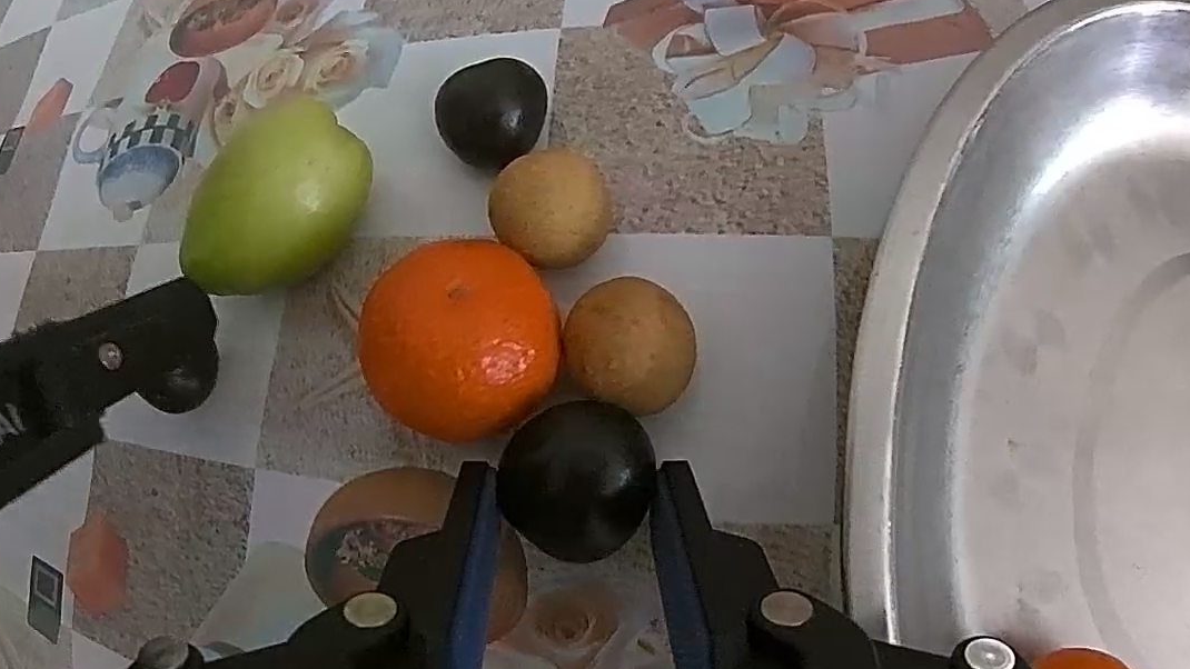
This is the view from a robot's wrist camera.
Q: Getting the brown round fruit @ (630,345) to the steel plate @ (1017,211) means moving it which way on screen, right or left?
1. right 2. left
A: 1
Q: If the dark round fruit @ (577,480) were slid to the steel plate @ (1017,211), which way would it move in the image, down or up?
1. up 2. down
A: 1
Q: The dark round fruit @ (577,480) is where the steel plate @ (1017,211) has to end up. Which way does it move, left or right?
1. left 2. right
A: 1
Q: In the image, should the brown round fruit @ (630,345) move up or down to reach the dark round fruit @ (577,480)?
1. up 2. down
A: 2
